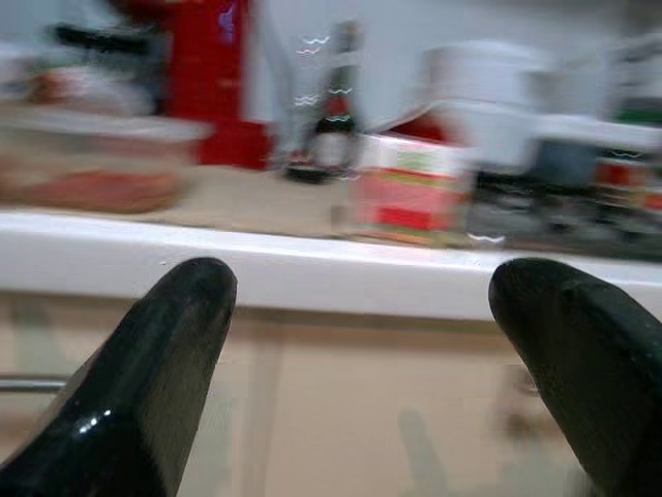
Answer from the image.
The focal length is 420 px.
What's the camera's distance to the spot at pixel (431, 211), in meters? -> Estimated at 0.272 m.
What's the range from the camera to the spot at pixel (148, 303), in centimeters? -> Close to 7.2 cm.
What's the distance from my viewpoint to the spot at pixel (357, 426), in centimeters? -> Somewhere near 29.1 cm.
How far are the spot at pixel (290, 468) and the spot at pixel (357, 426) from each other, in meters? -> roughly 0.059 m
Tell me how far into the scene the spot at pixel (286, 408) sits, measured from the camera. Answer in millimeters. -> 280 mm, roughly.
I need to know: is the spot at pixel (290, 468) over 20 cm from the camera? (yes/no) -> yes
